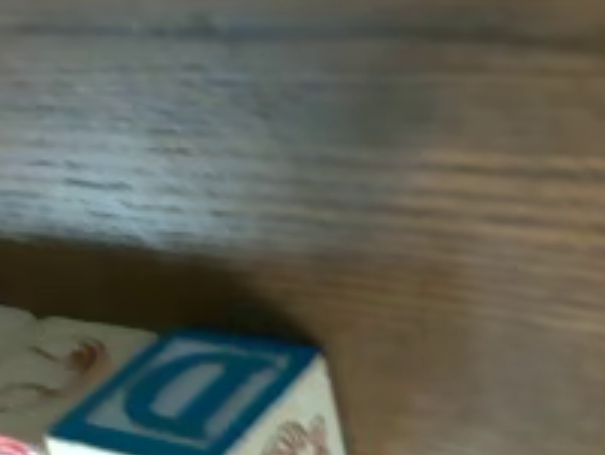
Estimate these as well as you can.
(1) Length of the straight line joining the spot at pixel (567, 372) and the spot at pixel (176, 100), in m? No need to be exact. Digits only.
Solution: 0.06
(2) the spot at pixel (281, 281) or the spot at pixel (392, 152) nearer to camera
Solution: spot at pixel (392, 152)
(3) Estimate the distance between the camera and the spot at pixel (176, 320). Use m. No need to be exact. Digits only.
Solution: 0.16
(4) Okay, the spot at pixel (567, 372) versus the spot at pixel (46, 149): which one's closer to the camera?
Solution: spot at pixel (567, 372)
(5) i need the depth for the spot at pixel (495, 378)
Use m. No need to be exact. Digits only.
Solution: 0.13
